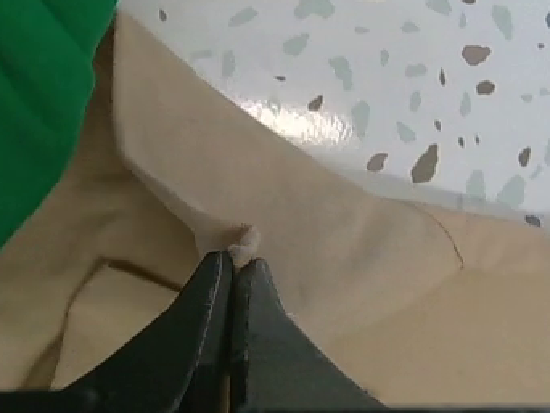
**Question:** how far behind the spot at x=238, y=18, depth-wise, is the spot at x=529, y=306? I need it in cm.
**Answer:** 10.4 cm

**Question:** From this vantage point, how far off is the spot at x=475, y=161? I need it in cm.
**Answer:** 36.3 cm

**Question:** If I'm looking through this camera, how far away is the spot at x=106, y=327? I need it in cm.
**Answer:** 28.1 cm

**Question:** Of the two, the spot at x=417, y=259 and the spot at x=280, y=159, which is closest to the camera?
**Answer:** The spot at x=280, y=159

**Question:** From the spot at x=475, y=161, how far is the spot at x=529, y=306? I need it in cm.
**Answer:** 10.4 cm

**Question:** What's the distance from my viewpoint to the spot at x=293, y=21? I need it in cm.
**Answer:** 30.4 cm

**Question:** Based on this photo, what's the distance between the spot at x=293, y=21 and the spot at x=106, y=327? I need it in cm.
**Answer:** 16.8 cm

